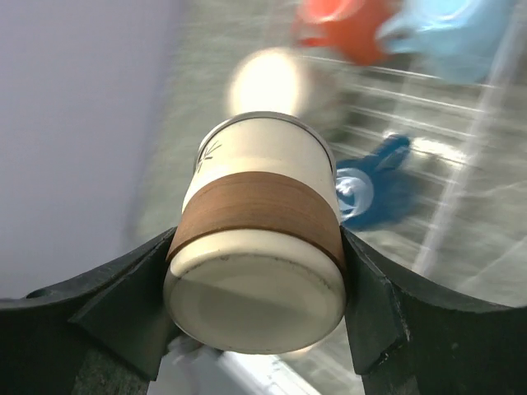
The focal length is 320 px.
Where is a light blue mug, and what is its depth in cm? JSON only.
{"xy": [456, 34], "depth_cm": 25.6}
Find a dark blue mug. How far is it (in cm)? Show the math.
Pixel: (375, 192)
Edge pixels: (372, 152), (378, 224)
Apparent size = sqrt((378 - 372)**2 + (224 - 152)**2) = 72 px
Physical size ~ 7.3 cm
Distance from the camera = focal length * physical size / apparent size = 320 * 7.3 / 72 = 32.4 cm
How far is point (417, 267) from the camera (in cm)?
41.0
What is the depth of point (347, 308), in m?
0.123
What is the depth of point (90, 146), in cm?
65.8
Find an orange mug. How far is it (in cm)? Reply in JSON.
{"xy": [347, 24], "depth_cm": 32.5}
